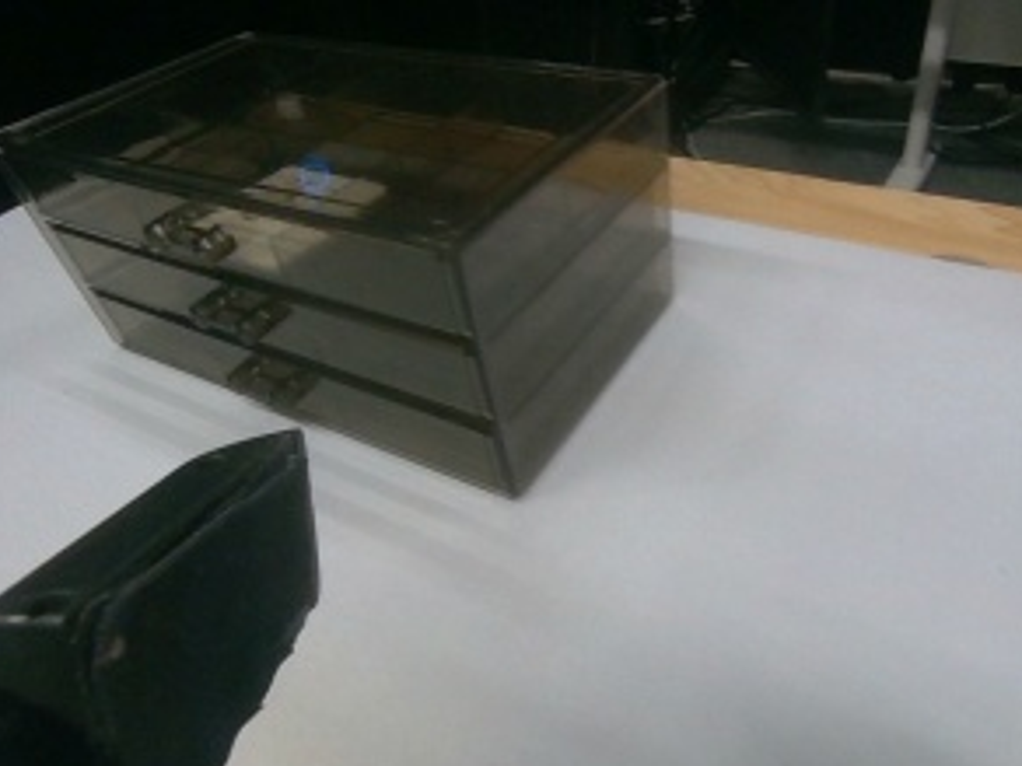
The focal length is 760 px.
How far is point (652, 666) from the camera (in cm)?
22.4
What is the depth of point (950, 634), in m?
0.223
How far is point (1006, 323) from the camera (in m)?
0.322
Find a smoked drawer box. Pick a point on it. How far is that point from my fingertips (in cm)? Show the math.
Where the fingertips would meet: at (668, 463), depth ≈ 11.2 cm
Smoked drawer box: at (355, 225), depth ≈ 22.1 cm
Ahead = object depth - fingertip depth = 22.1 - 11.2 = 10.9 cm
Right of the fingertips ≈ -8.2 cm
Down from the fingertips ≈ -6.3 cm
Straight-line distance = sqrt(ahead^2 + right^2 + down^2) = sqrt(10.9^2 + (-8.2)^2 + (-6.3)^2) = 15.0 cm
